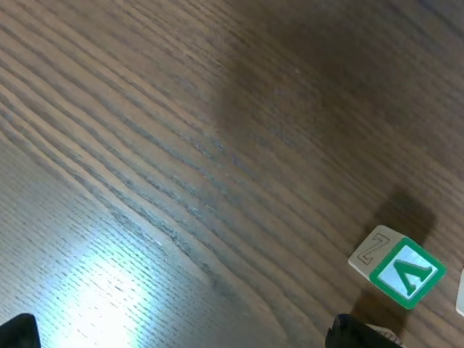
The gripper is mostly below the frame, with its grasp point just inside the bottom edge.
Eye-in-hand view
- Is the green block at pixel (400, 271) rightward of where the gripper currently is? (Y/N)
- Y
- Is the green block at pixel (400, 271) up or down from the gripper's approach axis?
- down
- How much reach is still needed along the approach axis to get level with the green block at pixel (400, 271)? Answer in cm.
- 8.9 centimetres
